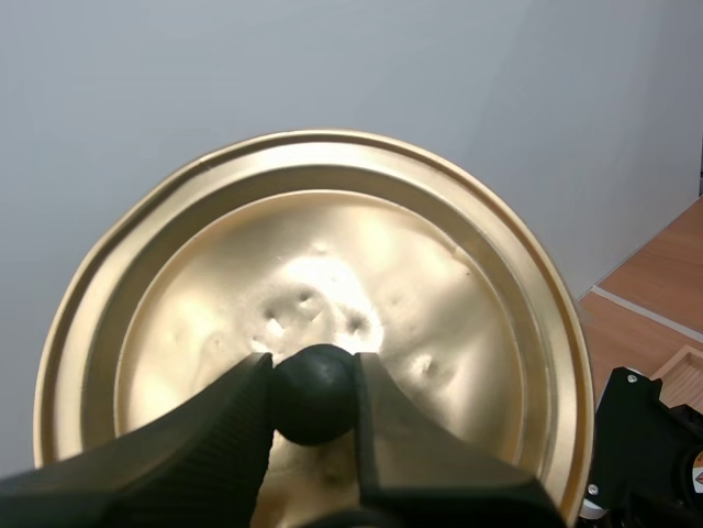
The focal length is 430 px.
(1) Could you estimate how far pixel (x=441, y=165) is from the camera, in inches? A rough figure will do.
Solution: 6
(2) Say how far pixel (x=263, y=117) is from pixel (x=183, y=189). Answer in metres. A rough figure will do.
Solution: 0.19
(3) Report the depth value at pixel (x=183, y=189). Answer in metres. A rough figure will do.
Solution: 0.15
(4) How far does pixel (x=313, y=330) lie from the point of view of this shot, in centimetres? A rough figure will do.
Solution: 14
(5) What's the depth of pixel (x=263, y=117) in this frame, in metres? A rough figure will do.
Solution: 0.32
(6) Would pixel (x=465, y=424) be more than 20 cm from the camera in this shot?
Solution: no
